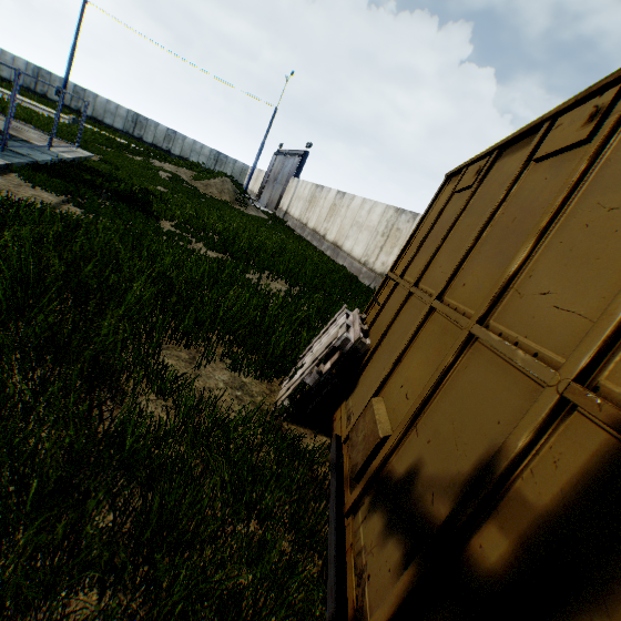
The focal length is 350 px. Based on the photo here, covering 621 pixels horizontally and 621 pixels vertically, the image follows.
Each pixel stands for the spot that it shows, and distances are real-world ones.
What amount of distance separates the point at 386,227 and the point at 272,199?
71.4 ft

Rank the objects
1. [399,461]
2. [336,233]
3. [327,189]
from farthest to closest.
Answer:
[327,189]
[336,233]
[399,461]

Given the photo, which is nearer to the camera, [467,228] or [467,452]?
[467,452]

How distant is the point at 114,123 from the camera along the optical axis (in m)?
43.7

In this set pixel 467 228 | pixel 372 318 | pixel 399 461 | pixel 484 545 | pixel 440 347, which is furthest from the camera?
pixel 372 318

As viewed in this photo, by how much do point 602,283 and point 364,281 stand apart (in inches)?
586

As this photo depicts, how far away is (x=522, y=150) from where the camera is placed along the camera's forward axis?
2.99 m

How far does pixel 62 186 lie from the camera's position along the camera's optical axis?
358 inches

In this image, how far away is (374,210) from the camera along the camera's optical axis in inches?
679

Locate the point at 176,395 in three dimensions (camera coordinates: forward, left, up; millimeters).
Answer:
(3517, 1336, -840)

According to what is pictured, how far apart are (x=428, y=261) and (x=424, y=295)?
25.1 inches

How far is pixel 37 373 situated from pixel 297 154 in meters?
31.8

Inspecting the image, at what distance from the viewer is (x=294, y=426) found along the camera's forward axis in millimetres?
4235

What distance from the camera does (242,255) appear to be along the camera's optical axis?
34.9 ft

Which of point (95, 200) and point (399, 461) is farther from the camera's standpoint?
point (95, 200)

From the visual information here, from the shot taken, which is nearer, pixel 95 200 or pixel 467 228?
pixel 467 228

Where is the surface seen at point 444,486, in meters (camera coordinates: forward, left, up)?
(1.69, -0.61, -0.81)

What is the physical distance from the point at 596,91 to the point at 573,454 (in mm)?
2239

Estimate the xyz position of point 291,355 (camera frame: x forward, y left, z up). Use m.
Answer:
(5.39, 0.30, -0.67)

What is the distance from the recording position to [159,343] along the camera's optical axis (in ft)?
13.5

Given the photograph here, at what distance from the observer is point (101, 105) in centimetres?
4251

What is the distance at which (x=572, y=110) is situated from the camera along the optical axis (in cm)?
238

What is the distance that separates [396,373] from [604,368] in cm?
185
